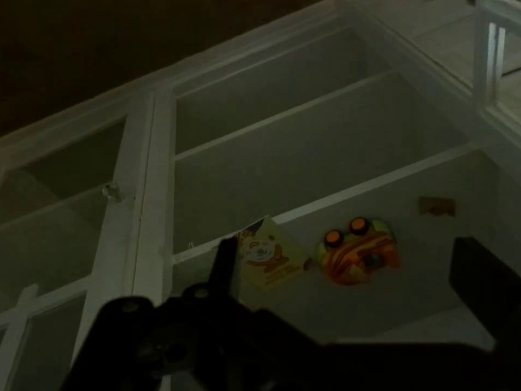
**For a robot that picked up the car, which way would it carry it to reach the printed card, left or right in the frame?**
Left.

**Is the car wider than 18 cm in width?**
No.

